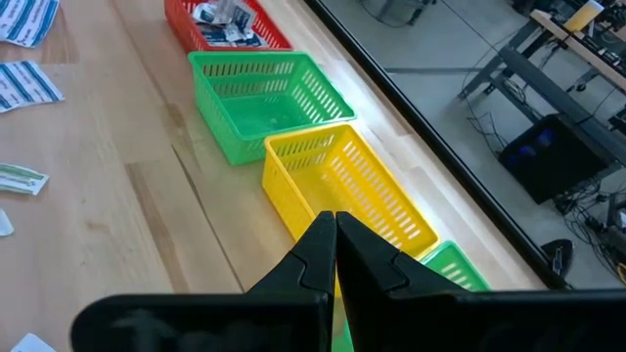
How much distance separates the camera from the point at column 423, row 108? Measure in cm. The camera is 252.5 centimeters from the point at column 423, row 108.
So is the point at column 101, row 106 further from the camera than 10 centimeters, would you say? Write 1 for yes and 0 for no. 1
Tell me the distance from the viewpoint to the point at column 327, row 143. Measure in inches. The point at column 327, row 143 sits about 13.2 inches away.
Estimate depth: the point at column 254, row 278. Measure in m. About 0.256 meters from the camera.
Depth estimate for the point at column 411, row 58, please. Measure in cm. The depth is 300.2 centimeters.
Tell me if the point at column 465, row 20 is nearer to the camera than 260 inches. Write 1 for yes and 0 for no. 1
